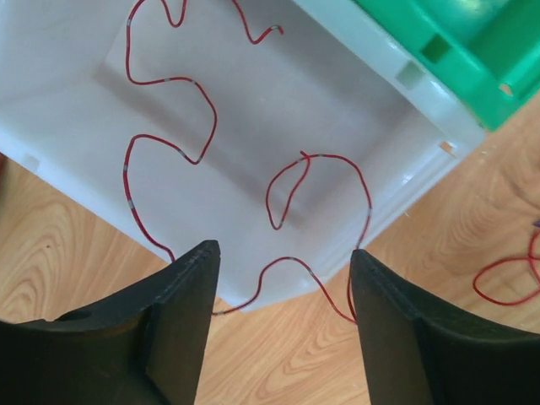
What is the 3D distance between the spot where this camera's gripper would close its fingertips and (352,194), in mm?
62

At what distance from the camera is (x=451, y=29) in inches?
6.53

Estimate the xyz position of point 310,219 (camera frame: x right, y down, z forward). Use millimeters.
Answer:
(25, 11, 222)

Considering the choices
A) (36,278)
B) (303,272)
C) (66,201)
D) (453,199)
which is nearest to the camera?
(303,272)

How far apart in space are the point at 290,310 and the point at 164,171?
0.469ft

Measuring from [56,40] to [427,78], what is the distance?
5.59 inches

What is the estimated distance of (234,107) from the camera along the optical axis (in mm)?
199

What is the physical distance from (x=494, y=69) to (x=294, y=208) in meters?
0.124

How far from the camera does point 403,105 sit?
7.26 inches

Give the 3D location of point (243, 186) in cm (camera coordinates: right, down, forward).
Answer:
(-1.5, -1.0, 21.7)

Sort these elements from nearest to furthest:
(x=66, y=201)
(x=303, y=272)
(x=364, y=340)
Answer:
(x=364, y=340)
(x=303, y=272)
(x=66, y=201)

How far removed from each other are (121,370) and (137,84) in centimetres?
17.2

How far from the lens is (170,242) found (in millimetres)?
151

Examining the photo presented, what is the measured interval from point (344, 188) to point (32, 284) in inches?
9.97

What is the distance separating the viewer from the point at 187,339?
0.105m

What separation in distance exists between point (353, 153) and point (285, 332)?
148mm

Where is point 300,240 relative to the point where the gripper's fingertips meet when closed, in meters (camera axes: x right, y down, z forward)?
(0.012, 0.002, 0.060)

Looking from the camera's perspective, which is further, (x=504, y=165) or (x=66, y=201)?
(x=66, y=201)

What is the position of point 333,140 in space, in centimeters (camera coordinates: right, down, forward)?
(3.5, -3.4, 20.0)

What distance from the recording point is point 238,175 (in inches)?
8.46

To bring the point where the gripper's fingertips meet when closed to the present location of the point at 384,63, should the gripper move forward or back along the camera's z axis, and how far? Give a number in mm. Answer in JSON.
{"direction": "back", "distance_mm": 40}

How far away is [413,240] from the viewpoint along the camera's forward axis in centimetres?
22.1

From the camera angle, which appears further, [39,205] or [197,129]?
[39,205]

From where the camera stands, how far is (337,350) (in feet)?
0.897

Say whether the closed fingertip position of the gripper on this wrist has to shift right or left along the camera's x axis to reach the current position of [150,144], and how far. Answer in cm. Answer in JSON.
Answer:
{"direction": "left", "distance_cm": 6.5}

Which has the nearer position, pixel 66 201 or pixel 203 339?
pixel 203 339

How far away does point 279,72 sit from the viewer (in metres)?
0.188
